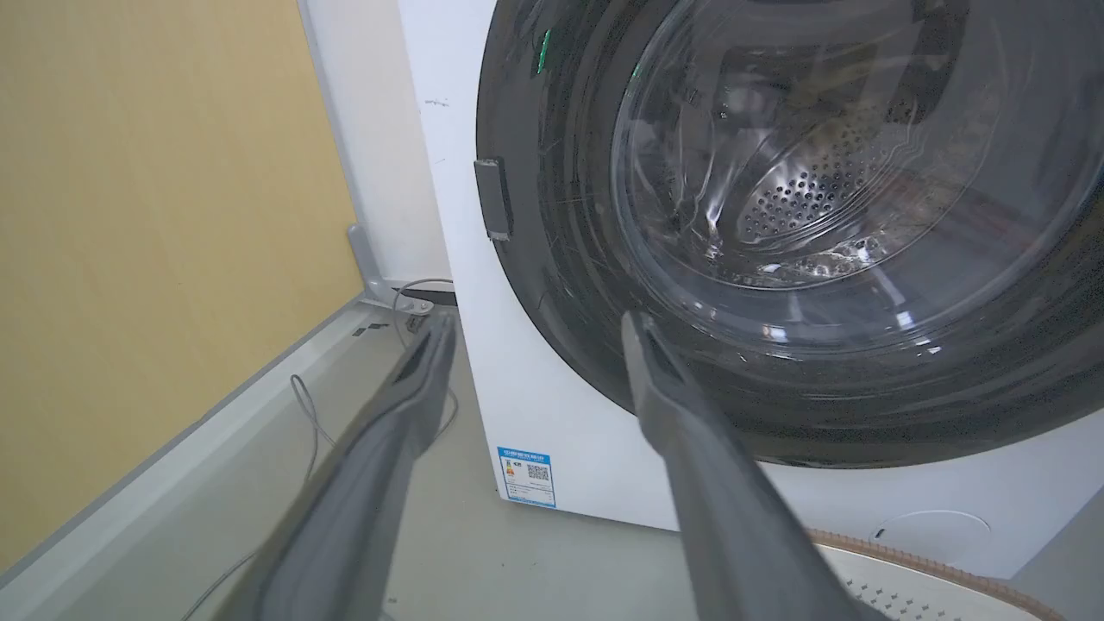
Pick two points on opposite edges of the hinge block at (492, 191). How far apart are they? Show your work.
Actual size ≈ 6.1 cm
Endpoints: (487, 159), (501, 241)
Size in pixels = √((501 − 487)² + (241 − 159)²) = 83 px
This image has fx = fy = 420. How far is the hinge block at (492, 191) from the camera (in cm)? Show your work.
Distance from the camera = focal length × actual size / size in pixels = 420 × 6.1 / 83 = 30.9 cm
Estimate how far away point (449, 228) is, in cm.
37.5
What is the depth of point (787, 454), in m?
0.360
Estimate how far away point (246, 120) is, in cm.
73.0
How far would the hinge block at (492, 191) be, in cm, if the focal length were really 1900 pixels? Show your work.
Distance from the camera = focal length × actual size / size in pixels = 1900 × 6.1 / 83 = 139.6 cm
